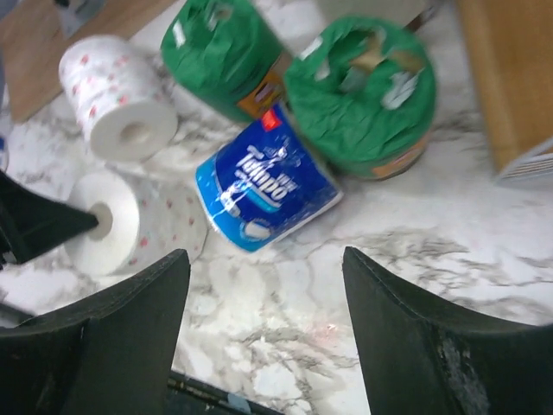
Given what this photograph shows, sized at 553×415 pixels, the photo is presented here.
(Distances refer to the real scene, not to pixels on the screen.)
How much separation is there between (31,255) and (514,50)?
46.5cm

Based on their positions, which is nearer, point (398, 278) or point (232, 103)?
point (398, 278)

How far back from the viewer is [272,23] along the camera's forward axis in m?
0.42

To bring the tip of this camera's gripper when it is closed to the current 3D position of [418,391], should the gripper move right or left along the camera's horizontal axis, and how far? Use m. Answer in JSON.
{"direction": "right", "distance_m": 0.034}

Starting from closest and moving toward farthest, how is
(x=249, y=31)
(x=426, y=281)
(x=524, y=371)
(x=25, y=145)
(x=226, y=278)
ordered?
(x=524, y=371), (x=249, y=31), (x=426, y=281), (x=226, y=278), (x=25, y=145)

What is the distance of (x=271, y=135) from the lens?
0.29m

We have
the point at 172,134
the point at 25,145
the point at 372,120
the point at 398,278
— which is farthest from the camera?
the point at 25,145

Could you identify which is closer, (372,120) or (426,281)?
(372,120)

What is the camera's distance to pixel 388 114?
240 millimetres

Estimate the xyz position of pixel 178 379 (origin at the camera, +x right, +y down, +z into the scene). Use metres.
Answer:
(-0.130, 0.220, 0.437)

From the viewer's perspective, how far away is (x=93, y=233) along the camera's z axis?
343 millimetres

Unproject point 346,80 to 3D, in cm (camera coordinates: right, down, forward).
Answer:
(5.1, -9.7, 25.5)

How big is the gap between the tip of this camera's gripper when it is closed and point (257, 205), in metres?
0.15

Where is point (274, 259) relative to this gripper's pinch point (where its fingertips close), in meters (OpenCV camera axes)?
(0.001, 0.038, 0.243)

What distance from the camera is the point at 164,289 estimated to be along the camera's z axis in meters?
0.11

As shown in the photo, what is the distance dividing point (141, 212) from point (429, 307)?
0.982 feet

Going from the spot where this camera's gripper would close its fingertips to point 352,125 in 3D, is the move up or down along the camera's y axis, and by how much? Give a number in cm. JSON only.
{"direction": "up", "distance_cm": 8.1}

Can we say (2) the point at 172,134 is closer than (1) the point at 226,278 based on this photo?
No

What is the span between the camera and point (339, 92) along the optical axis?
0.856 feet

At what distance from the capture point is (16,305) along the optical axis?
0.58m

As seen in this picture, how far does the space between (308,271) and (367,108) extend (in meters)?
0.19

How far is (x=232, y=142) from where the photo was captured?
323mm

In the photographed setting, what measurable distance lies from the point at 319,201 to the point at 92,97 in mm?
285

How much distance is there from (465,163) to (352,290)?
266 millimetres

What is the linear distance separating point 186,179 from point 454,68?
33.6cm

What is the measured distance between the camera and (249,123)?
14.92 inches

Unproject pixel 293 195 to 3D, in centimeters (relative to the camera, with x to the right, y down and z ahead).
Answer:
(1.3, -1.2, 29.4)
